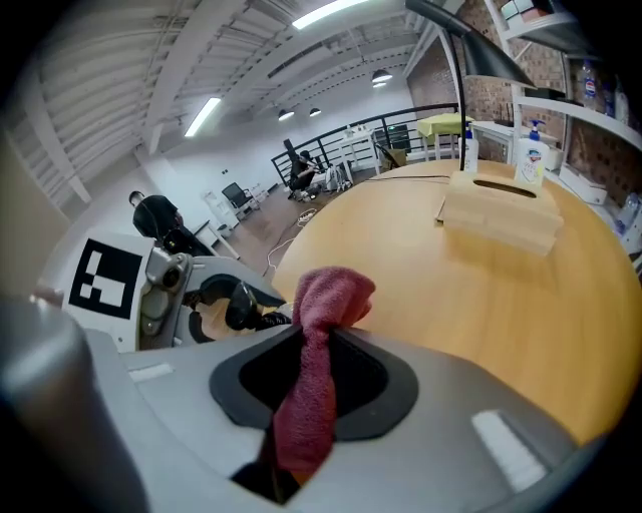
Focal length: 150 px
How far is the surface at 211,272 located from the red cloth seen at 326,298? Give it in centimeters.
11.7 cm
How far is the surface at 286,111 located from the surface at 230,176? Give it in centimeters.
272.2 cm
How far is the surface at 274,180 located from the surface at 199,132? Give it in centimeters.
263.9 cm
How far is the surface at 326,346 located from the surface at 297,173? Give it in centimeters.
305.3 cm
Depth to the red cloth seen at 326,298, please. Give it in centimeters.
10.3 cm
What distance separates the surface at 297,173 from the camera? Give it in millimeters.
2690 mm
